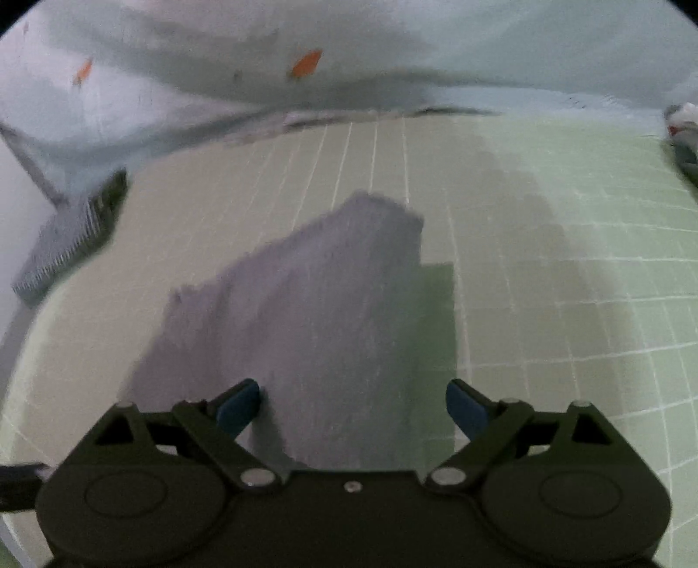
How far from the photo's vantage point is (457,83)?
1.334ft

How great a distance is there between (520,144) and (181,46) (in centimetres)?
54.6

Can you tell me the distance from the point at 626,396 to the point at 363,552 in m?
0.23

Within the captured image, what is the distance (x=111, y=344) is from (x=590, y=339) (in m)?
0.44

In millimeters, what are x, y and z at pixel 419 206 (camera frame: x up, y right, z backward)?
(91, 62, -307)

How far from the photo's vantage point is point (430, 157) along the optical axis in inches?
14.25

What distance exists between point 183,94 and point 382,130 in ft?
1.25

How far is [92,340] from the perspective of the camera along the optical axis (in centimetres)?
28.4

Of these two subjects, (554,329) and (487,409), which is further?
(554,329)

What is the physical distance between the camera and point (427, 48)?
0.36m

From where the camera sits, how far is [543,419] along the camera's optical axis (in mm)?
77

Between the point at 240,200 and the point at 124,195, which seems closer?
the point at 240,200

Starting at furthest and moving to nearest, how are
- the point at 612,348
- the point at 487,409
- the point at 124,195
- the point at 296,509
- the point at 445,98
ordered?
the point at 124,195 → the point at 445,98 → the point at 612,348 → the point at 487,409 → the point at 296,509

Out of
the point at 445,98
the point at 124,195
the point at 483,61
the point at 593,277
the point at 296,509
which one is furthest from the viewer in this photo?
the point at 124,195

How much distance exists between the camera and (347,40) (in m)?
0.36

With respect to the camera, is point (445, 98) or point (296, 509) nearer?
point (296, 509)

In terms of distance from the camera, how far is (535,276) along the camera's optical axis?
0.769 feet

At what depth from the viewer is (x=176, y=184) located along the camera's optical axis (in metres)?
0.46

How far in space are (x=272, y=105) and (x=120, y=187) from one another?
0.35 m

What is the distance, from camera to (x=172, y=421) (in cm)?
7.8

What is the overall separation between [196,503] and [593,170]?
0.47 meters

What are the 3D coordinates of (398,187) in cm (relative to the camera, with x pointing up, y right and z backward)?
(12.0, 4.5, -33.3)

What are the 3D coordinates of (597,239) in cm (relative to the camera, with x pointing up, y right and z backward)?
(5.7, 23.1, -24.3)
